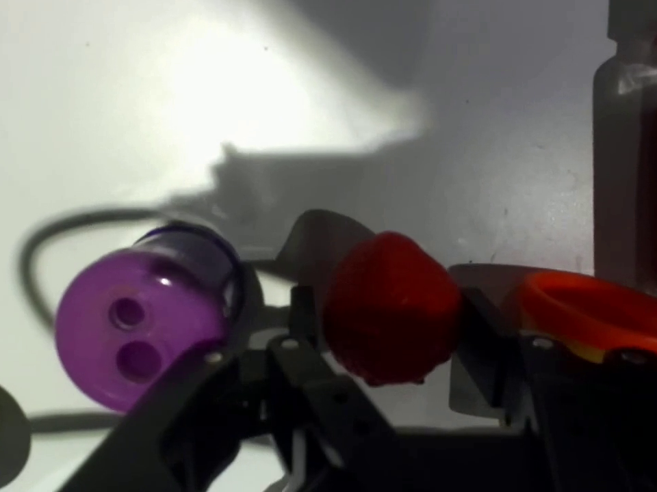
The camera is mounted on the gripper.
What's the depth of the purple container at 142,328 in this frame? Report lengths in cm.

12.3 cm

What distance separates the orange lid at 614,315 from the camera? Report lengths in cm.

16.1 cm

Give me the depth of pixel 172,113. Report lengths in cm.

17.0 cm

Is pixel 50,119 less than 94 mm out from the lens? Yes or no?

No

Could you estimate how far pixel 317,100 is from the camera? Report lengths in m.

0.173 m

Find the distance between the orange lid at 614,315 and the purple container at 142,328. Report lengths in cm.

14.0 cm

